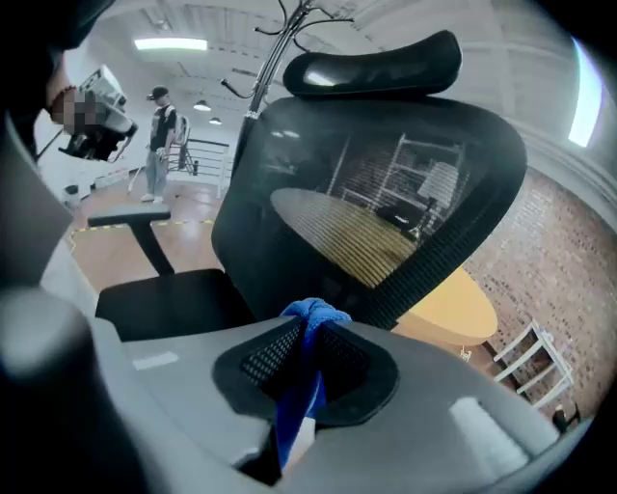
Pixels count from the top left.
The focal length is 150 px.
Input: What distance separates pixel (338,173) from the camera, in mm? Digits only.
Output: 200
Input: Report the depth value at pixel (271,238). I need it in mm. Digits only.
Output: 263
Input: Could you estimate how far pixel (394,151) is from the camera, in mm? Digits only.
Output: 151
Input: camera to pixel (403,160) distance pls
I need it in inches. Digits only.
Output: 5.7
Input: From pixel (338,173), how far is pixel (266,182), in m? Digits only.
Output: 0.156
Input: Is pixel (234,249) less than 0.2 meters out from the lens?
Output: no
